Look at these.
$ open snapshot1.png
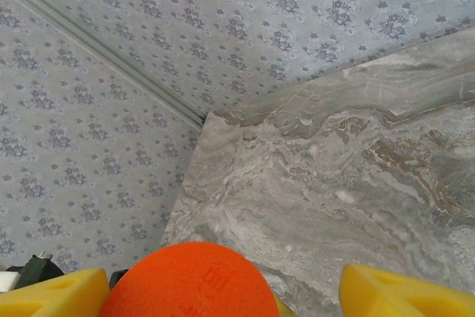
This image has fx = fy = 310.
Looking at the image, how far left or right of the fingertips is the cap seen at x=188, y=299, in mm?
left by 10 millimetres

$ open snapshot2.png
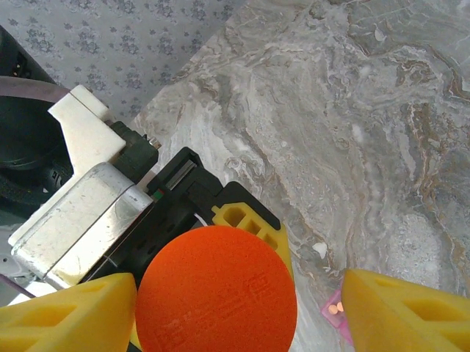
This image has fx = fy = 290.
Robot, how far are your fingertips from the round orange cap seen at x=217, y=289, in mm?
9 millimetres

